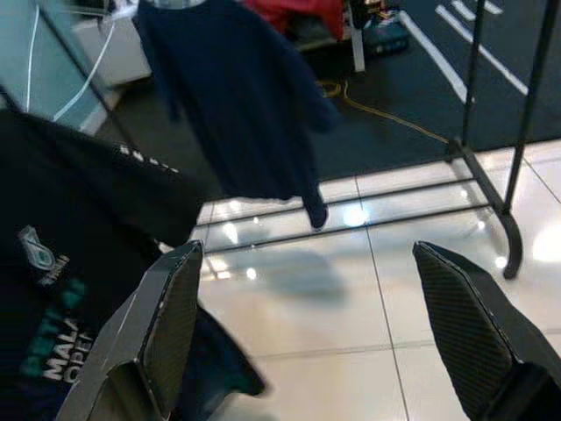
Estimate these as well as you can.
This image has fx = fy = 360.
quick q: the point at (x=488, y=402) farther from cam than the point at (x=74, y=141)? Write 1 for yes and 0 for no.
0
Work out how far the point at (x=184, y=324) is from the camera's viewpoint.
The depth at the point at (x=184, y=324) is 84 millimetres.
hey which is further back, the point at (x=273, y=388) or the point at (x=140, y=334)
Between the point at (x=273, y=388) and the point at (x=140, y=334), the greater distance from the camera belongs to the point at (x=273, y=388).
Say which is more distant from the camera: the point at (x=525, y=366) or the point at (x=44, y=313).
Between the point at (x=525, y=366) and the point at (x=44, y=313), the object deeper in the scene is the point at (x=44, y=313).
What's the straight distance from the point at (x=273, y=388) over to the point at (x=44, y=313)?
Between the point at (x=273, y=388) and the point at (x=44, y=313), the distance is 560 millimetres.
